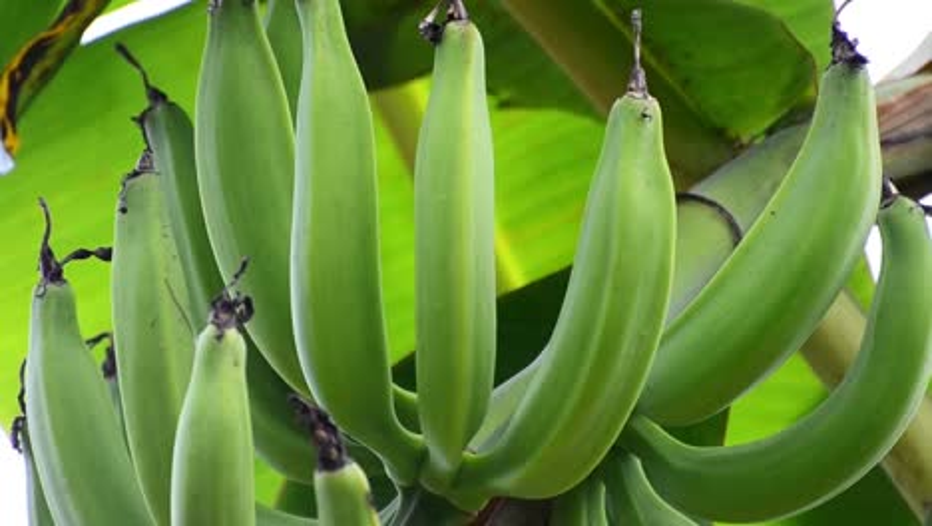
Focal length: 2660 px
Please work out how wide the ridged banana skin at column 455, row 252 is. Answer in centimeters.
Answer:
Approx. 3.4cm.
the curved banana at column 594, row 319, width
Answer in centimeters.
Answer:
Approx. 4.3cm.
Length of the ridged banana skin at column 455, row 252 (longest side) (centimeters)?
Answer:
Approx. 20.1cm.
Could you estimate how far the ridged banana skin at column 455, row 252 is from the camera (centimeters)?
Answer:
Approx. 117.1cm.
